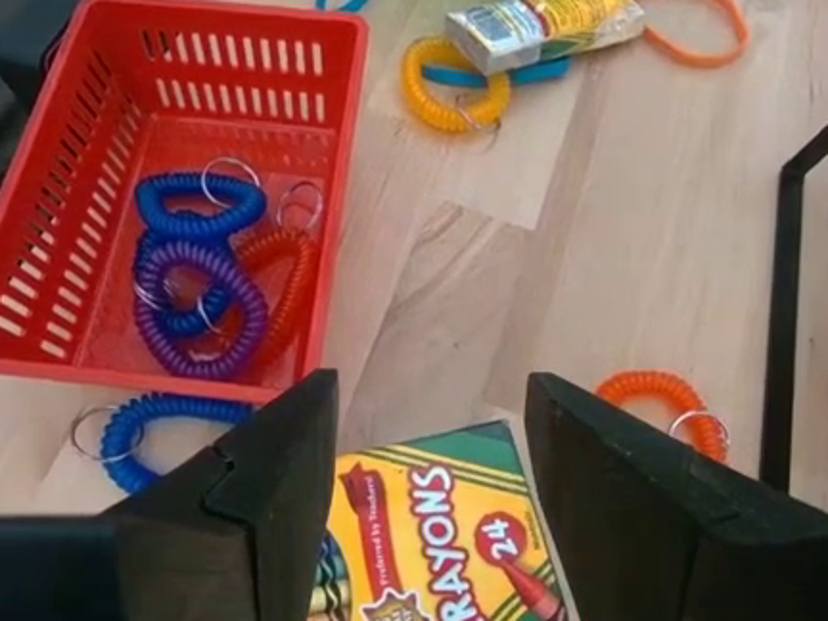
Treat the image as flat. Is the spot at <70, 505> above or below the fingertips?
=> In the image, the spot at <70, 505> is below the fingertips.
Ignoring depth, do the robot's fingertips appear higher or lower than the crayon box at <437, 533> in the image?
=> In the image, the robot's fingertips appear higher than the crayon box at <437, 533>.
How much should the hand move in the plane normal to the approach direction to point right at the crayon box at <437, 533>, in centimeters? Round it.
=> 1 centimeter to the right and 8 centimeters down.
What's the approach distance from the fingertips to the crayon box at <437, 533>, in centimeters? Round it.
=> About 6 centimeters.
